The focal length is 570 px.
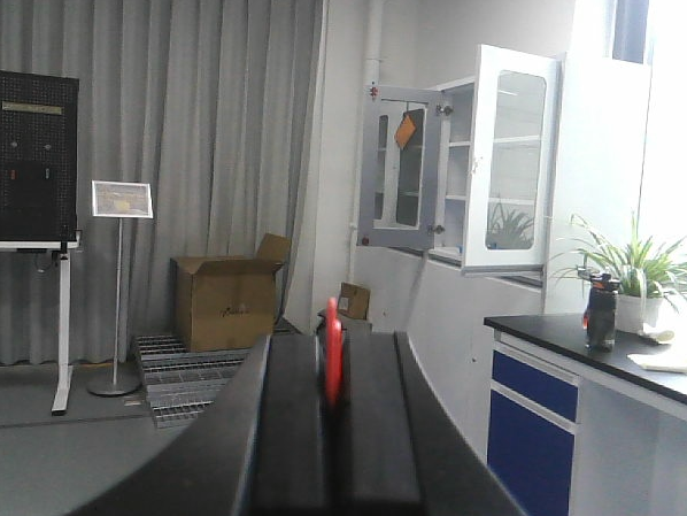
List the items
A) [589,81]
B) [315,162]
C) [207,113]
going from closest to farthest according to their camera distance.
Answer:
1. [589,81]
2. [207,113]
3. [315,162]

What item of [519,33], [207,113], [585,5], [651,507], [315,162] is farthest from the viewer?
[315,162]

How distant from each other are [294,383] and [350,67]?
3.916 meters

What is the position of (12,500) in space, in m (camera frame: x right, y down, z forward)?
(-1.177, 0.860, 2.041)

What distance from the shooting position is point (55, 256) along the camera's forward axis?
288.0 cm

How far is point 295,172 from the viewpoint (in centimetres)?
380.7

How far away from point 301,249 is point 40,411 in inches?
71.76

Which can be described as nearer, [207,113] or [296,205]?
[207,113]

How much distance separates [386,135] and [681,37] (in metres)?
1.363

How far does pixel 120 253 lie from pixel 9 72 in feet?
3.284

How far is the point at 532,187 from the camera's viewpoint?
83.51 inches

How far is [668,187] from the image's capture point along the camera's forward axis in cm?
248.7

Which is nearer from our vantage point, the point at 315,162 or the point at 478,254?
the point at 478,254

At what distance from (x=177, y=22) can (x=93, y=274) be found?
160.9 cm

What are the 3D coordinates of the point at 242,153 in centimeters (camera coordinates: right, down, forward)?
(-66.1, -68.7, 367.8)

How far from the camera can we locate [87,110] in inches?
127.74

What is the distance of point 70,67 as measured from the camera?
318.9 cm

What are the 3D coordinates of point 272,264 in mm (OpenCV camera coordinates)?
(-402, 40, 3216)

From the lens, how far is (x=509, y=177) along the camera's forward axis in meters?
2.063

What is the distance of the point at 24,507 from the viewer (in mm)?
2007

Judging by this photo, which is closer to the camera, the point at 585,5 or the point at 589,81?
the point at 589,81

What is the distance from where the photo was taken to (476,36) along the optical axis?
3.336 meters

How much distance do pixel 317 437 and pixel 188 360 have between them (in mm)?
3206
